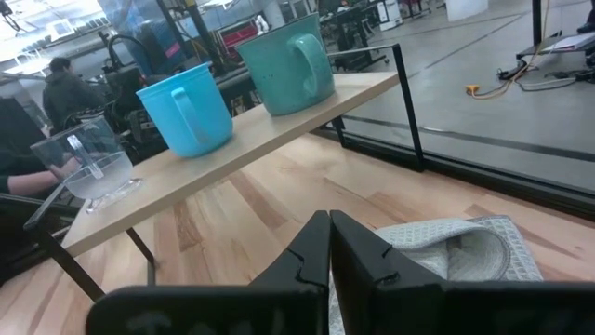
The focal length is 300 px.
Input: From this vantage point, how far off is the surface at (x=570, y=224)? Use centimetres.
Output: roughly 27.3cm
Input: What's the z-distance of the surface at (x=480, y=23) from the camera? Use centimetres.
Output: roughly 407.1cm
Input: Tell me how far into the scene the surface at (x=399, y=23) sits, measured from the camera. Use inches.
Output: roughly 202.8in
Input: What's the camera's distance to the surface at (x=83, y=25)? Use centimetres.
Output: roughly 321.0cm
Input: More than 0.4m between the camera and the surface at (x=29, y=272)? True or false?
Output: true
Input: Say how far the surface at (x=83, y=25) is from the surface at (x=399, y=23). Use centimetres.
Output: roughly 458.8cm
